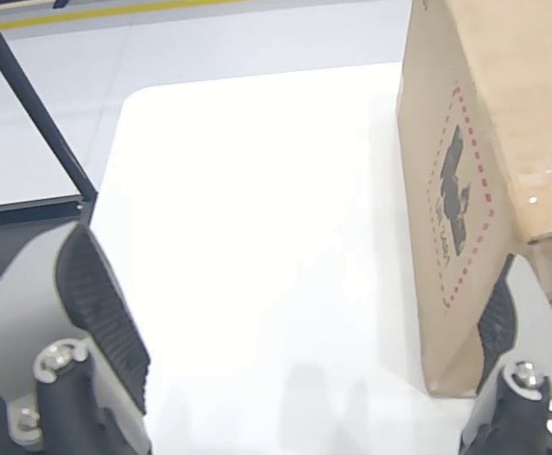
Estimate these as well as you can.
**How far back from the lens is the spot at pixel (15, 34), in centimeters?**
About 207.3 centimeters from the camera.

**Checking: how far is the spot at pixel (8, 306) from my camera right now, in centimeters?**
I'd estimate 8.9 centimeters.

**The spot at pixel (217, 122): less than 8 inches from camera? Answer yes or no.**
no

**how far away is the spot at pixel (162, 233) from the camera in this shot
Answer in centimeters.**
I'd estimate 35.4 centimeters.

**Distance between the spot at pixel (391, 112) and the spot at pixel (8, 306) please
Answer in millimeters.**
Roughly 404 millimeters.

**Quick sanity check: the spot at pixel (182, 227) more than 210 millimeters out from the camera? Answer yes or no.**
yes

